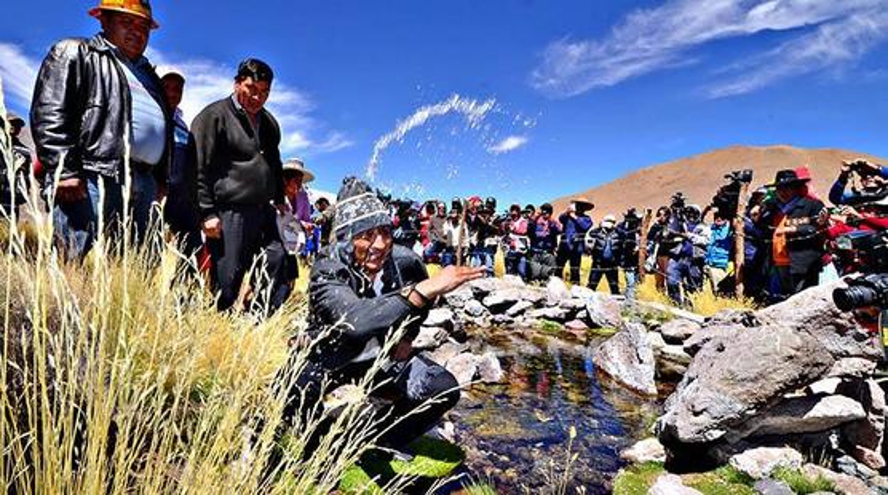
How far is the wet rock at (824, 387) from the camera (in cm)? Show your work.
Opposite edges: (807, 387), (839, 385)
Real size ≈ 22.9 cm
Size in pixels = √((839 - 807)² + (387 - 385)²) = 32 px
Focal length ≈ 570 px
Distance from the camera = focal length · real size / size in pixels = 570 · 22.9 / 32 = 407.9 cm
